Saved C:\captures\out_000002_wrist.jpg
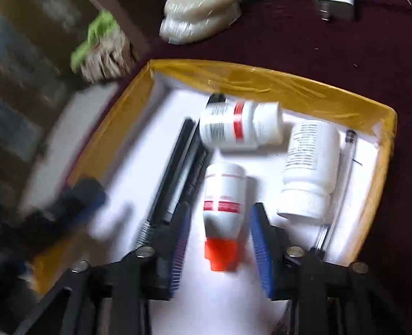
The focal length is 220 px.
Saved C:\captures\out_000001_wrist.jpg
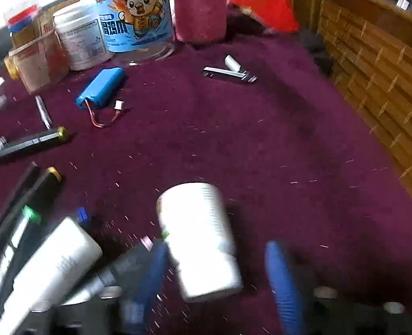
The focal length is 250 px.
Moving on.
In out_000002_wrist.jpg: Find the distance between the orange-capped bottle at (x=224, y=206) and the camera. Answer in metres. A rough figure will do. 0.13 m.
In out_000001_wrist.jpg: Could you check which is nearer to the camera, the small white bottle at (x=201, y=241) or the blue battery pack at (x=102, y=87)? The small white bottle.
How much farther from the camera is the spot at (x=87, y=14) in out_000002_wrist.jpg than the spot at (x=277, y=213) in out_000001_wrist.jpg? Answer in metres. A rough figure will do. 1.93 m.
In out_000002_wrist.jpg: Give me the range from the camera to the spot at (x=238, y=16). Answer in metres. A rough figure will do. 0.24 m.
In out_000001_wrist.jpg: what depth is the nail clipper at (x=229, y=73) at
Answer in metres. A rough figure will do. 0.26 m.
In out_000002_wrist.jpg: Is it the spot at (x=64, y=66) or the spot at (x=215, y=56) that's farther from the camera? The spot at (x=64, y=66).
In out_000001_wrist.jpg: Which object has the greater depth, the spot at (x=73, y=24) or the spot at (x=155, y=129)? The spot at (x=73, y=24).
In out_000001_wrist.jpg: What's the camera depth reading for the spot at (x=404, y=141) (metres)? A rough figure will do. 0.58 m.
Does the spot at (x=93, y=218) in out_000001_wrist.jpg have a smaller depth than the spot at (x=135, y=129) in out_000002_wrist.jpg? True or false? True.
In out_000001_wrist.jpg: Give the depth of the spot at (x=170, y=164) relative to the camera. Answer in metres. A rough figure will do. 0.18 m.
